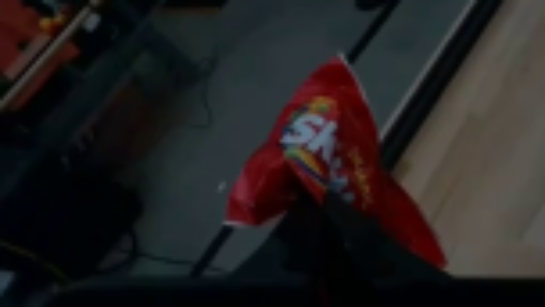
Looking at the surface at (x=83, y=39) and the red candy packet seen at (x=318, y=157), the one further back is the surface at (x=83, y=39).
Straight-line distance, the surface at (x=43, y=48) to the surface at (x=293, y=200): 2.4 metres.
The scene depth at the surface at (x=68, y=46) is 2.1 metres.
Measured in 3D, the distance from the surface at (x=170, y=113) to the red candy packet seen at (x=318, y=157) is 2.7 metres.
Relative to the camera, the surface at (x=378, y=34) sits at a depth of 1.8 metres.
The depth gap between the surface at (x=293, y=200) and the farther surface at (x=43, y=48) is 1.9 metres.
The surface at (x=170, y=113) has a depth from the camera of 2.6 metres.
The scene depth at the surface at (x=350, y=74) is 0.1 metres.
